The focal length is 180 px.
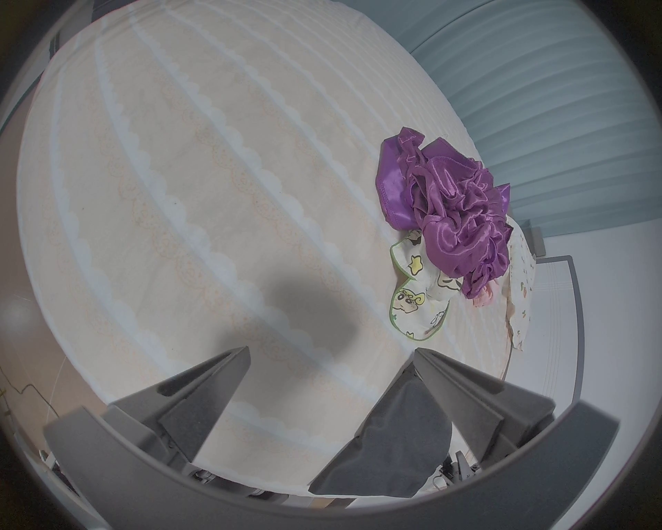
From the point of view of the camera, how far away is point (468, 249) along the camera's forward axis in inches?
5.62

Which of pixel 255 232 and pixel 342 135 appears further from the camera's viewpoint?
pixel 342 135

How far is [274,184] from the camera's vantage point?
0.472 feet

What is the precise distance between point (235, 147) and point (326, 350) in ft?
0.65

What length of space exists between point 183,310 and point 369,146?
0.27 metres

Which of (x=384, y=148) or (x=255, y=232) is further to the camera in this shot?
(x=384, y=148)

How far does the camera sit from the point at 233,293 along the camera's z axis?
12.0 cm

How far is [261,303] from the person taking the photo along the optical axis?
130mm

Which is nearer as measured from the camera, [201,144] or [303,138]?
[201,144]

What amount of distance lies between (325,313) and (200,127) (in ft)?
0.66

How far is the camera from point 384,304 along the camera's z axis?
0.641ft

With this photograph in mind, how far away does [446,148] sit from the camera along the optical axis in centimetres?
18.1

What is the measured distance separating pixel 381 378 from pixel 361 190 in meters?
0.22

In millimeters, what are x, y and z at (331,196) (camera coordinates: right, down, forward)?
(1, -69, 172)

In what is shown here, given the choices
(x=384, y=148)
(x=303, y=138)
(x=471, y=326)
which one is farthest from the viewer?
(x=471, y=326)

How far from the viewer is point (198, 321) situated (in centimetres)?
10.5

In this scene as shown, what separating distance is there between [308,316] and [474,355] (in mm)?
473

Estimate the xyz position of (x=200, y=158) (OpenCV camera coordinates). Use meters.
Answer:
(-0.105, -0.087, 0.112)

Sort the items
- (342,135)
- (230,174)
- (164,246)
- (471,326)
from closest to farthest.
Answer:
(164,246)
(230,174)
(342,135)
(471,326)

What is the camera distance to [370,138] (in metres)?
0.21

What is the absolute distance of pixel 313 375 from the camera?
145 millimetres

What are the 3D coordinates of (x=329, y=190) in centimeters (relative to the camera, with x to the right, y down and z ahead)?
(0.0, -7.5, 17.2)

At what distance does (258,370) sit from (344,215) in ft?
0.53
